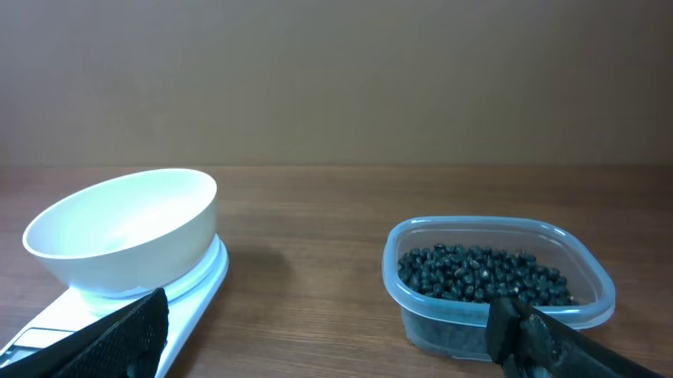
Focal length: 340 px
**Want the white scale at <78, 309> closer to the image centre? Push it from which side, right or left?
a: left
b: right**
a

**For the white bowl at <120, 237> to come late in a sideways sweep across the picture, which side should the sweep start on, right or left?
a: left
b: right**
b

